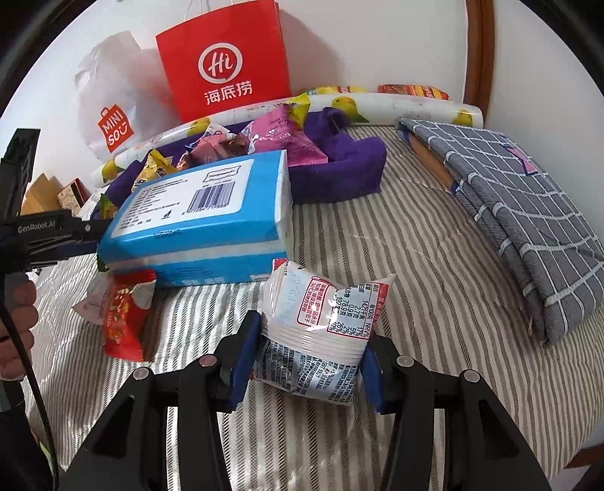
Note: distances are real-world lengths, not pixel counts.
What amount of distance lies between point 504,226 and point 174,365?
10.22 inches

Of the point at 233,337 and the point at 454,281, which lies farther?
the point at 454,281

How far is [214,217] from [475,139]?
361 mm

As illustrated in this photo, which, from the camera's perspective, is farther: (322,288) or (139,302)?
(139,302)

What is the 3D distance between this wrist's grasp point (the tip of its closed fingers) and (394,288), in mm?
61

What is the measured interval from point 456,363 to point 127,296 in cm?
22.3

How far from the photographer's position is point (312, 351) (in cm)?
9.0

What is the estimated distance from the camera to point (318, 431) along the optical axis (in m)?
0.095

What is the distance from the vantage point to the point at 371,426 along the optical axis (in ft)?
0.308

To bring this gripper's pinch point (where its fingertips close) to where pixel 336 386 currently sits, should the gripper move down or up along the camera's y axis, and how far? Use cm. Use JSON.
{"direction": "down", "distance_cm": 1.9}

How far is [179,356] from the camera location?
12.7 cm

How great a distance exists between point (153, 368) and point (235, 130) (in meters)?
0.356

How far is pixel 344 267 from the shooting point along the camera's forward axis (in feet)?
0.534

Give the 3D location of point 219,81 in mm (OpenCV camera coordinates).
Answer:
(-160, -321, 311)

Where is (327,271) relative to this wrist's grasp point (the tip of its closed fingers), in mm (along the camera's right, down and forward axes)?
(13, -27, 33)

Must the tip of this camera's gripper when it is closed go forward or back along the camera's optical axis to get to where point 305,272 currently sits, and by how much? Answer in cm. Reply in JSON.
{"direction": "back", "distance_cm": 2.5}

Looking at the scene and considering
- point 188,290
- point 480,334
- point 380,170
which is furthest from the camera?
point 380,170

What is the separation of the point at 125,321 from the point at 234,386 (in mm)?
114

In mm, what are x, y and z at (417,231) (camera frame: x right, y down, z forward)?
(92, -21, 179)

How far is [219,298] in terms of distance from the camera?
0.154 m

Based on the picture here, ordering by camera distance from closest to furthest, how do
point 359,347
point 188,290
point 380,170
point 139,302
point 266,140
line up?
point 359,347
point 139,302
point 188,290
point 380,170
point 266,140

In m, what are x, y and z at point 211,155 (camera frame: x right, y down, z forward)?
(-0.101, -0.107, 0.215)

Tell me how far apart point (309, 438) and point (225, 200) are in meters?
0.142

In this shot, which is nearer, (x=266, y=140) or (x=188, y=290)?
(x=188, y=290)

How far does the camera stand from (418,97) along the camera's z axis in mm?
316

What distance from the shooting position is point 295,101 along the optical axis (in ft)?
0.730

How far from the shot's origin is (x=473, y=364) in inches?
4.04
